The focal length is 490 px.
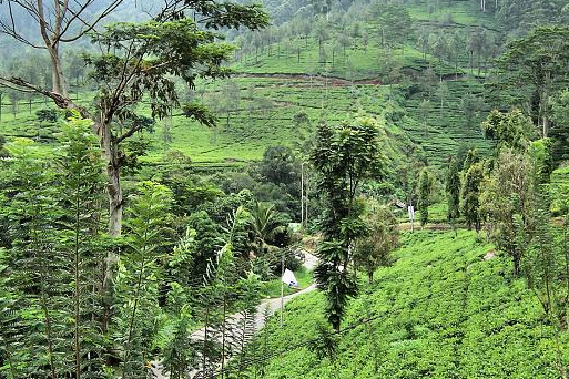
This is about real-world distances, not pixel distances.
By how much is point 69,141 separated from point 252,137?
59458 millimetres

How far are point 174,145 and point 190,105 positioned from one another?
51151 millimetres

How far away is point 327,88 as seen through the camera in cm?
7681

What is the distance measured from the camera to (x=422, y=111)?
70.2m

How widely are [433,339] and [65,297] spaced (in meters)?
9.98

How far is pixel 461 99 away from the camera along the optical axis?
7002 cm

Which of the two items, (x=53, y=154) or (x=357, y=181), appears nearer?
(x=53, y=154)

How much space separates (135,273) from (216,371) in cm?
223

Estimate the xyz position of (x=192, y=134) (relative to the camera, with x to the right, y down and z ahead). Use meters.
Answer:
(-12.52, -7.55, 66.73)

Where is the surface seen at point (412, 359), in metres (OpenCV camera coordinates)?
(3.10, 4.12, 11.80)

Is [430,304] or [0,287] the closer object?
[0,287]

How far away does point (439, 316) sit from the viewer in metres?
14.4

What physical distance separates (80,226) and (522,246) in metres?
7.76

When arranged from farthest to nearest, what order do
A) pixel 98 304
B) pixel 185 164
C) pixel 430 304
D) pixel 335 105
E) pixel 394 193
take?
pixel 335 105
pixel 394 193
pixel 185 164
pixel 430 304
pixel 98 304

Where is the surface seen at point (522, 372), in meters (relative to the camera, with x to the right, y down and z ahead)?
(4.54, 3.49, 9.16)

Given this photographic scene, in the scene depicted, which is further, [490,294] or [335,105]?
[335,105]

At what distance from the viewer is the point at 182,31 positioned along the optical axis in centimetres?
999

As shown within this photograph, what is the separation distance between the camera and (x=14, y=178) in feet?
16.3

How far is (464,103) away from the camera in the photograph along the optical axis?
67585 mm

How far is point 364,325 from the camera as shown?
16329mm

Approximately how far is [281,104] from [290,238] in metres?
39.6

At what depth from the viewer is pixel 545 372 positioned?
890cm

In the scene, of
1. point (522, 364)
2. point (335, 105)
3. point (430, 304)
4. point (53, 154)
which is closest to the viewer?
point (53, 154)
